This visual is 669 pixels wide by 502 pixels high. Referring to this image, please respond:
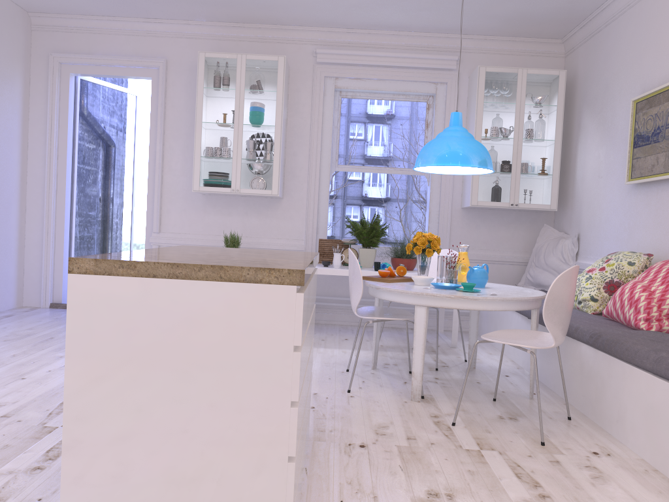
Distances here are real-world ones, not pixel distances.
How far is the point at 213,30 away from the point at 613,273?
4.30 meters

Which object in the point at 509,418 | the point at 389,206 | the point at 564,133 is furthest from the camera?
the point at 389,206

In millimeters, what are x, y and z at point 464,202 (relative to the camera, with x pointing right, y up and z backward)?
(1276, 473, -5703)

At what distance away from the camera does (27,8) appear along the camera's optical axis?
5609 mm

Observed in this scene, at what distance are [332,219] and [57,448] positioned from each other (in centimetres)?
702

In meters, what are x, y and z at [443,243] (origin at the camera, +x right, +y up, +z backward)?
(1.10, 0.08, -5.85)

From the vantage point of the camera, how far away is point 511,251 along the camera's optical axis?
584 cm

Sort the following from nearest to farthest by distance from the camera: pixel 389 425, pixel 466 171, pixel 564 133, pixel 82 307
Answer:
pixel 82 307 < pixel 389 425 < pixel 466 171 < pixel 564 133

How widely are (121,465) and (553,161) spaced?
485 cm

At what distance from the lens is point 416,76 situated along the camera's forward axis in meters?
5.79

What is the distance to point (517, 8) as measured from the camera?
16.4 feet

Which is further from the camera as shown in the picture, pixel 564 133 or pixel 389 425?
pixel 564 133

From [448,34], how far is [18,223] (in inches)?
183

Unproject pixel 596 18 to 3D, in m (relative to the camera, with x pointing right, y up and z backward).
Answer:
(2.27, 2.01, -5.01)

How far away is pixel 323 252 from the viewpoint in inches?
219

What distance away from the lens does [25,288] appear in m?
5.90

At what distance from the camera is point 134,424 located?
161cm

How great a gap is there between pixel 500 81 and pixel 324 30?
1782 mm

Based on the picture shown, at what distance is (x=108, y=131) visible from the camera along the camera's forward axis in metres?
6.48

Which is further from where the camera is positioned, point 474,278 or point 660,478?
point 474,278

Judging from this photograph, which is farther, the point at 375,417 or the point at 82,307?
the point at 375,417

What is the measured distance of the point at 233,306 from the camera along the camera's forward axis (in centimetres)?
160

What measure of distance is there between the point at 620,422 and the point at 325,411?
1459 millimetres
